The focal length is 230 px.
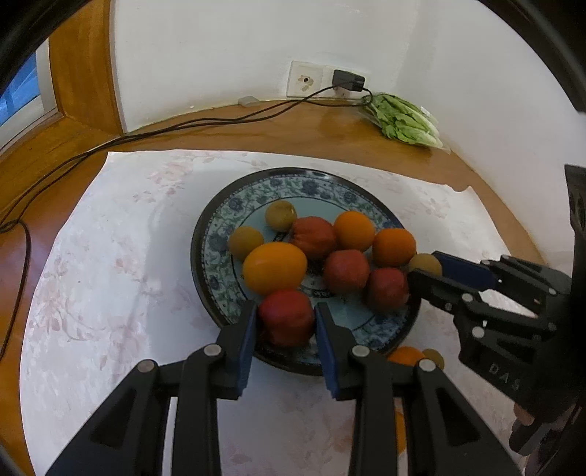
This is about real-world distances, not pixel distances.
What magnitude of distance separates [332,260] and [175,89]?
368 millimetres

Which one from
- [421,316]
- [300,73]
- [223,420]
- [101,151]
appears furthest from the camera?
[300,73]

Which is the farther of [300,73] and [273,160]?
[300,73]

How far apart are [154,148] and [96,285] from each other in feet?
0.683

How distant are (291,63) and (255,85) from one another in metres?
0.092

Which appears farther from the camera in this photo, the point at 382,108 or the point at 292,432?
the point at 382,108

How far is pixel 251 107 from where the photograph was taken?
0.357 m

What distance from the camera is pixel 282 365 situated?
0.107 metres

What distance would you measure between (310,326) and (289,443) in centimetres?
7.6

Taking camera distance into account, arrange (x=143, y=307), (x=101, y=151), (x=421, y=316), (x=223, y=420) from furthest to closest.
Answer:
(x=101, y=151), (x=421, y=316), (x=143, y=307), (x=223, y=420)

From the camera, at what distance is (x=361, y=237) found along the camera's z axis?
0.153 m

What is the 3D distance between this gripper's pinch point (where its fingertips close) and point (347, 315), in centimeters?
4.6

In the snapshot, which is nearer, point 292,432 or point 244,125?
point 292,432

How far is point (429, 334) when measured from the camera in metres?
0.149

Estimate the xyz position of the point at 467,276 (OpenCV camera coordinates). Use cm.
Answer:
(13.2, 1.9, 12.2)

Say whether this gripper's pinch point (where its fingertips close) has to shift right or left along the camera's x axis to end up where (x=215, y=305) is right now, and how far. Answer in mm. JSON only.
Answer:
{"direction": "left", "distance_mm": 39}

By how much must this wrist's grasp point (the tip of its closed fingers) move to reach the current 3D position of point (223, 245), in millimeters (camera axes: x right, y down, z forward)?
(-42, -39, 26)

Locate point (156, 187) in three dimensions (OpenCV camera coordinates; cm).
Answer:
(-12.7, -6.3, 19.3)

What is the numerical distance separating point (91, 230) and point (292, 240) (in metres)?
0.185

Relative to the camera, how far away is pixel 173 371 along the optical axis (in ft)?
0.232

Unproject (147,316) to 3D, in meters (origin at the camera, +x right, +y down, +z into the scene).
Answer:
(-0.090, 0.043, 0.124)

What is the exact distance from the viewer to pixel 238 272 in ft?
0.489

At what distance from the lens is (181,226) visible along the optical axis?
17.0 centimetres

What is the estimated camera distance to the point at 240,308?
0.132 meters

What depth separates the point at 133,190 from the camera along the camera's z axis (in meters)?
0.187

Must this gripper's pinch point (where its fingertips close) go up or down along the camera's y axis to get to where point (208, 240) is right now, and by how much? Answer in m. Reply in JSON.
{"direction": "up", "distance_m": 0.042}

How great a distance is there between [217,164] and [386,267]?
200 millimetres
